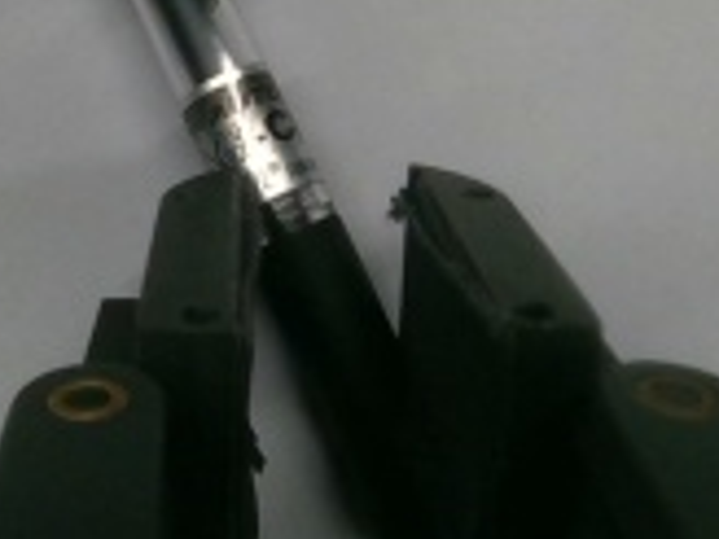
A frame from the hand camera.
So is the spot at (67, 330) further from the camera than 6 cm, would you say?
Yes.
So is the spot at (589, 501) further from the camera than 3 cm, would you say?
Yes.
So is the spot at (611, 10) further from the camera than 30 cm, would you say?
No.
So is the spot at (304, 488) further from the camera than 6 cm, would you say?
Yes.
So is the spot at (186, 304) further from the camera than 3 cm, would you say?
Yes.
